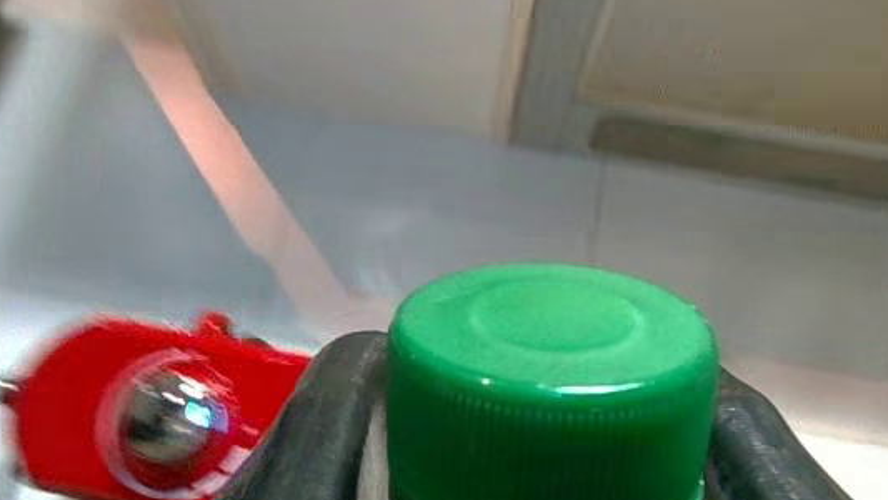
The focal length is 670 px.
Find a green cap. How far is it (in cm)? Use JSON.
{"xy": [552, 385], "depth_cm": 5.5}
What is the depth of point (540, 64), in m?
0.563
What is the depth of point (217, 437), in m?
0.306
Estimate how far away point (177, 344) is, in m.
0.324
